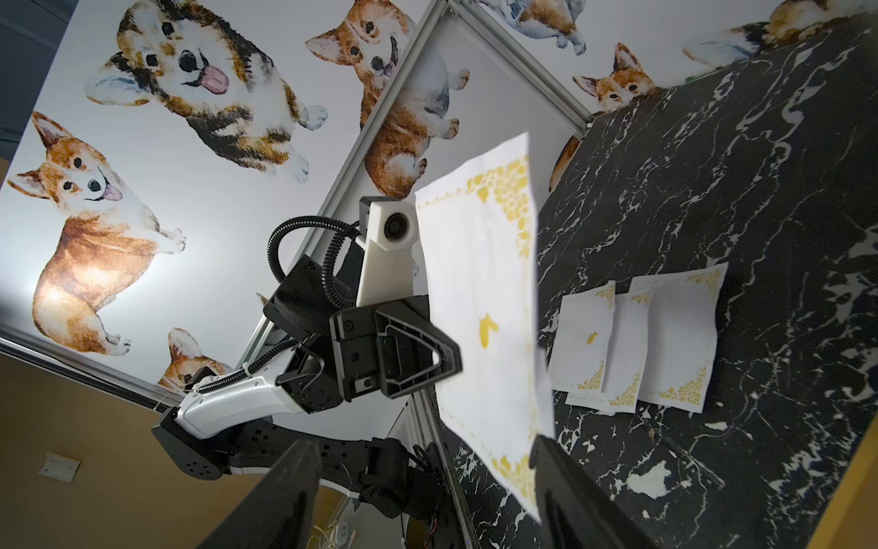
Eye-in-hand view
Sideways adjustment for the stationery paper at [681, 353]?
Right: 249 millimetres
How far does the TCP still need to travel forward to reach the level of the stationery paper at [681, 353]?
178 millimetres
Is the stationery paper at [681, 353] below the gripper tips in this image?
No
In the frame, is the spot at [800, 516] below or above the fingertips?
Below
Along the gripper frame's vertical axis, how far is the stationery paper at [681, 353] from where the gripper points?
Down: 108 millimetres
